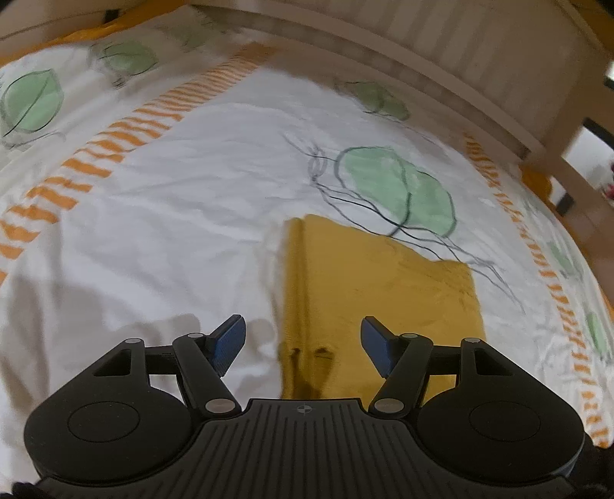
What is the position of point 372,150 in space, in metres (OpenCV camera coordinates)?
(0.130, -0.200, 0.505)

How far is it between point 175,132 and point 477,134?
1.115 metres

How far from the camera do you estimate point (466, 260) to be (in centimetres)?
35.7

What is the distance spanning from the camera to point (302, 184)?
35.6 centimetres

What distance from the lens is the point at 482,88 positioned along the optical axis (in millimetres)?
853

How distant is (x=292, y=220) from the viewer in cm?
29.0

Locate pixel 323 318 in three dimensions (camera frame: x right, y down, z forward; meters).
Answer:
(0.015, 0.049, 0.220)

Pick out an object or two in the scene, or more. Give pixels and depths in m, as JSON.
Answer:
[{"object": "folded yellow cloth", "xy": [384, 303], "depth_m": 0.250}, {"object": "bedspread", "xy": [173, 215], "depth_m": 0.243}]

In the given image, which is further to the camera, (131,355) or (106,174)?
(106,174)

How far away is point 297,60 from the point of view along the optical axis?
2.508 ft

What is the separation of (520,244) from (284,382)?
587 millimetres

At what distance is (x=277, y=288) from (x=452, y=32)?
1.168m

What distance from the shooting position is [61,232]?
18.3 centimetres

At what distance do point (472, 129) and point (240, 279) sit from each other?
3.782 feet

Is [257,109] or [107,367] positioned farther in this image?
[257,109]

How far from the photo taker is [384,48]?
80.6 cm

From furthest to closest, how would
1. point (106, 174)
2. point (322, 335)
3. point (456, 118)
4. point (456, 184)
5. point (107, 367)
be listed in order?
point (456, 118) > point (456, 184) > point (106, 174) > point (322, 335) > point (107, 367)

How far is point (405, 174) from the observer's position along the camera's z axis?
0.484 m
